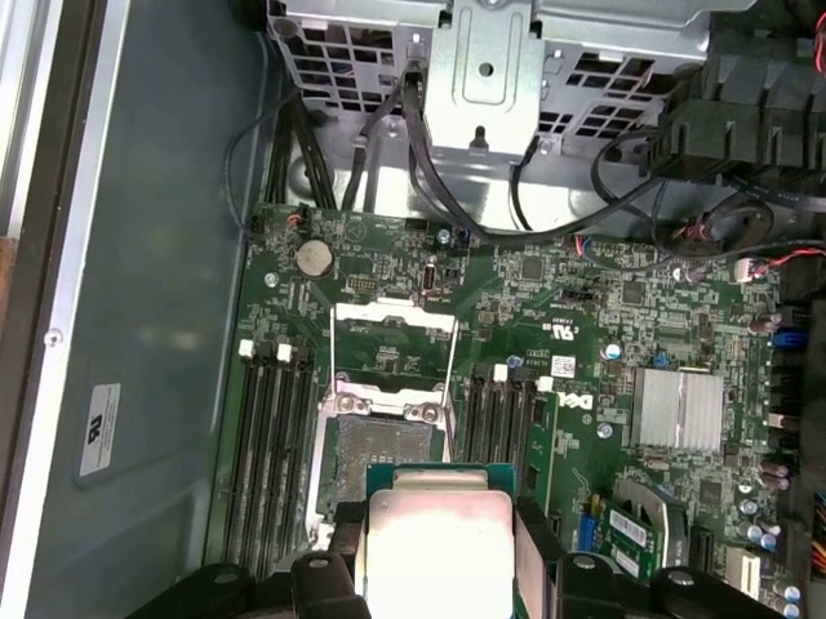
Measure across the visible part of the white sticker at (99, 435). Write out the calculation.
Physical size ≈ 3.0 cm
Edge pixels: (93, 472), (108, 384)
Size in pixels = √((108 − 93)² + (472 − 384)²) = 89 px
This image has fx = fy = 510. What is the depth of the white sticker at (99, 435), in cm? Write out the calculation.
Depth = focal length × physical size ÷ size in pixels = 510 × 3.0 ÷ 89 = 17.2 cm
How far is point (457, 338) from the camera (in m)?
0.287
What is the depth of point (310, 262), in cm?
28.6
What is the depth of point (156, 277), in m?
0.194
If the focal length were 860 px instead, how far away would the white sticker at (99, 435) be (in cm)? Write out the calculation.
Depth = focal length × physical size ÷ size in pixels = 860 × 3.0 ÷ 89 = 29.0 cm
